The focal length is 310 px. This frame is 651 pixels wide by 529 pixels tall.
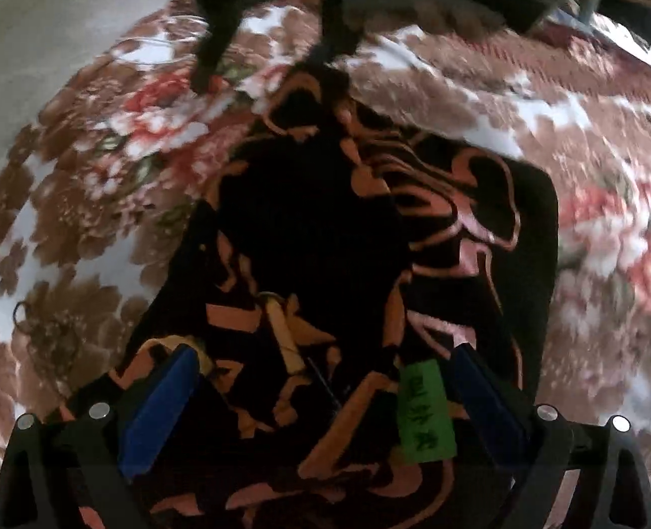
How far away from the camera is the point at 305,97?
0.710 ft

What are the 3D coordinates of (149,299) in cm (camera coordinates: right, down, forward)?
(-16.5, 3.3, 25.6)

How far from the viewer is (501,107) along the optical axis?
1.121 ft

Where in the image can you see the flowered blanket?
(619, 232)

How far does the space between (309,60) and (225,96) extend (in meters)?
0.212

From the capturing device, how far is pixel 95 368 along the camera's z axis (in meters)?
0.229

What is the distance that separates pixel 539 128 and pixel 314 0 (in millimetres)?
511

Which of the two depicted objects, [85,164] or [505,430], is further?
[85,164]

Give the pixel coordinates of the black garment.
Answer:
[369,282]

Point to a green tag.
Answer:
(424, 412)

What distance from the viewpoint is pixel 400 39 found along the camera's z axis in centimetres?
43.1

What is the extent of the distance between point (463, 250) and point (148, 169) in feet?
1.163

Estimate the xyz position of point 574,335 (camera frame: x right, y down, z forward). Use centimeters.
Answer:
(22.2, 6.4, 20.4)

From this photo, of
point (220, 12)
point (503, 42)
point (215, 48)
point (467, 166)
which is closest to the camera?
point (220, 12)

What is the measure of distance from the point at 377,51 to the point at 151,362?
51.1 centimetres

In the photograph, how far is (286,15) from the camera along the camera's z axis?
17.69 inches

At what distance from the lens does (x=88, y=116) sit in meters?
0.326

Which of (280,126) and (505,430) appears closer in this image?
(505,430)

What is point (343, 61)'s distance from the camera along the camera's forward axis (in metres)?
0.394

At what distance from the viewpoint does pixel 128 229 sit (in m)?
0.294
